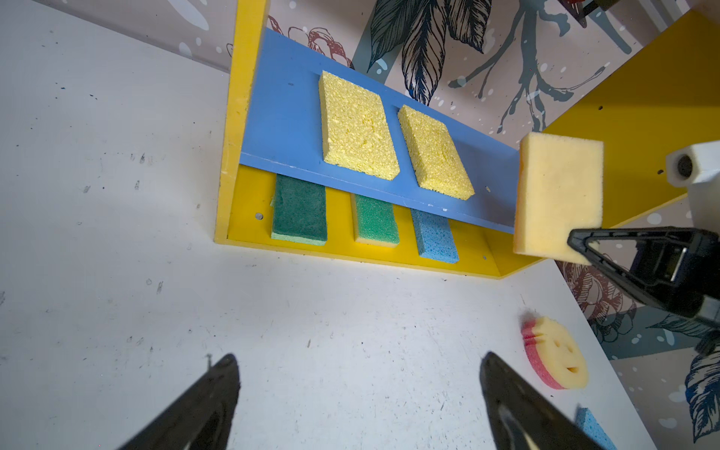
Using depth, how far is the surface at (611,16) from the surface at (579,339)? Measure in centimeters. About 62.1 centimetres, straight-line.
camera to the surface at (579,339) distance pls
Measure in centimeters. It's 53.9 centimetres away.
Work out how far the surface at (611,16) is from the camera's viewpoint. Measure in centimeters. The camera is 50.3 centimetres from the surface at (611,16).
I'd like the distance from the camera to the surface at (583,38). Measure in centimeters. I'd estimate 53.2 centimetres.
